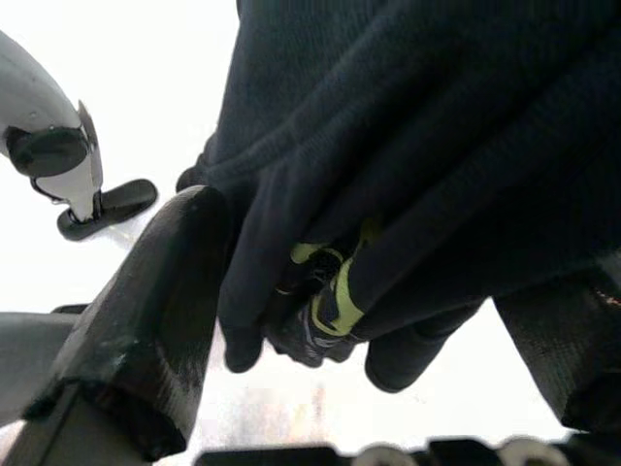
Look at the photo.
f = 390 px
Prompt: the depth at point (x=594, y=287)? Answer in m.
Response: 0.065 metres.

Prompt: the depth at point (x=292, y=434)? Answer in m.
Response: 0.689 metres.

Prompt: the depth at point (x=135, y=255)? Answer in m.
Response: 0.070 metres.

